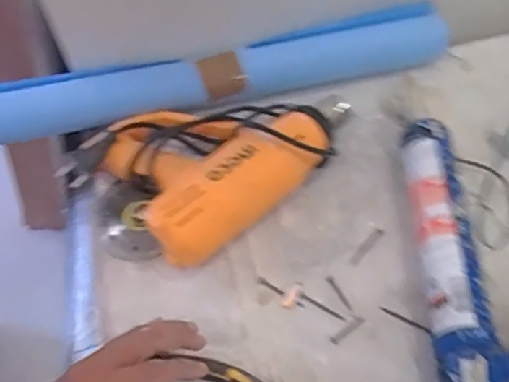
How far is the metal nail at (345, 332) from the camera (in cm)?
49.5
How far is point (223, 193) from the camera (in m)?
0.530
